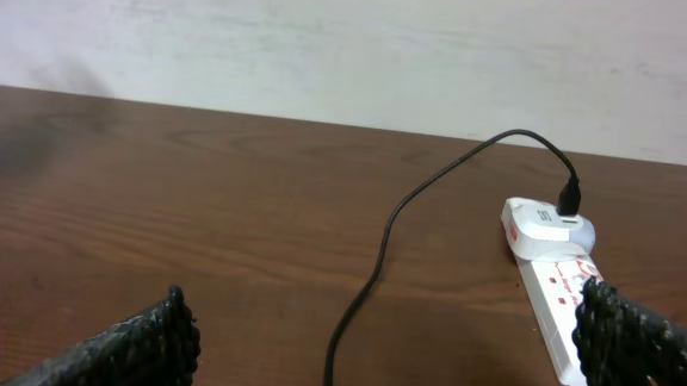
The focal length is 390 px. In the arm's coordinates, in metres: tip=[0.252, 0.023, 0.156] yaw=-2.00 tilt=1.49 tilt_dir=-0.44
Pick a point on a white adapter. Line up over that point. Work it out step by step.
White adapter: at (552, 238)
Spot straight below the gripper: below the picture
Error right in the picture ≈ 0.155 m
Error up in the picture ≈ 0.200 m
Picture right, in the arm's axes = (cos(yaw), sin(yaw)) = (cos(-2.00), sin(-2.00)) = (-0.416, -0.909)
Picture up, in the arm's axes = (-sin(yaw), cos(yaw)) = (0.909, -0.416)
Move = error right × picture right + error up × picture up = 0.155 × (-0.416, -0.909) + 0.200 × (0.909, -0.416) = (0.117, -0.224) m
Goal = tip + move = (0.252, 0.023) + (0.117, -0.224) = (0.369, -0.201) m
Distance to move = √(0.117² + (-0.224)²) = 0.253 m
Lined up to begin with (within 0.02 m)? 0.253 ≥ 0.02, so no
